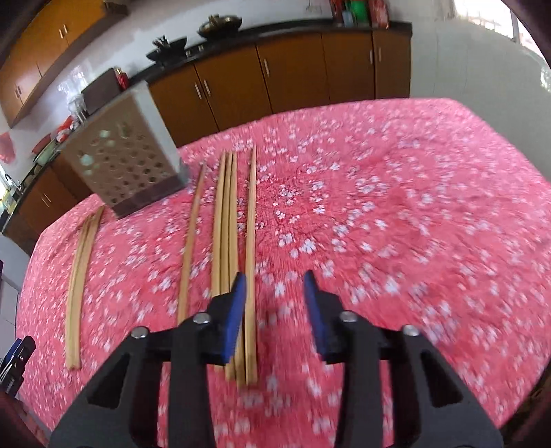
**What's the distance from my viewpoint to the spot at 304,85? [centimetres] Format: JSON**
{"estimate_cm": 116.9}

**What's the distance from my viewpoint to the spot at 236,255? [centimetres] Format: JSON**
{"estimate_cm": 17.1}

**What's the distance from my viewpoint to the holder at pixel 127,162? [centimetres] Format: JSON**
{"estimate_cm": 20.1}

**What's the distance from my viewpoint to the spot at 324,79? [centimetres] Format: JSON**
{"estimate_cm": 114.5}

